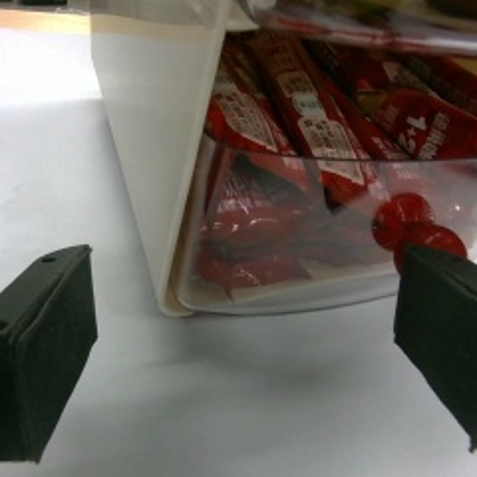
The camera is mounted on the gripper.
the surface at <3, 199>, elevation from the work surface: 0 centimeters
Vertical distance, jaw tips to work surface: 4 centimeters
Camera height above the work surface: 13 centimeters
